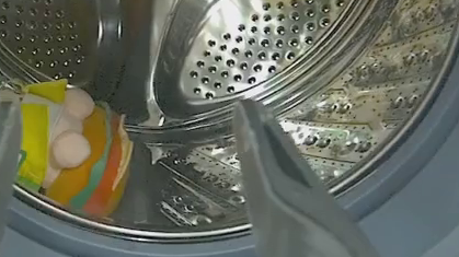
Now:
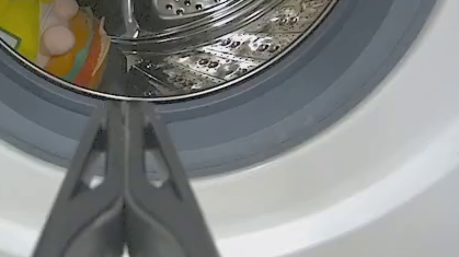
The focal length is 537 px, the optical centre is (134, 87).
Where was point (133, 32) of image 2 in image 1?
[157, 119]
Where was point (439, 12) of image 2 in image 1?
out of view
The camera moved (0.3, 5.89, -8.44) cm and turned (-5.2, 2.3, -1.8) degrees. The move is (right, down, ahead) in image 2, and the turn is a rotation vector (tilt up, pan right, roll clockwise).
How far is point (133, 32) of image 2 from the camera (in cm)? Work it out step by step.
Match in image 1: (157, 119)
Lens distortion: small
Corrected for the turn = (157, 119) rotated by (5.2, -2.3, 1.8) degrees = (135, 71)
Parallax in y = 71 - 32 = 39 px
Pixels from centre = 71 - 87 = -16 px
Depth = (focal length * move down - pixels from centre * move ahead) / parallax = (537 * 5.89 - (-16) * (-8.44)) / 39 = (3162.93 - 135.04) / 39 = 3027.89 / 39 = 77.6 cm
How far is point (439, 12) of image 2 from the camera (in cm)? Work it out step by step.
Match in image 1: out of view, so can't triangulate
Depth ≈ 32.8 cm
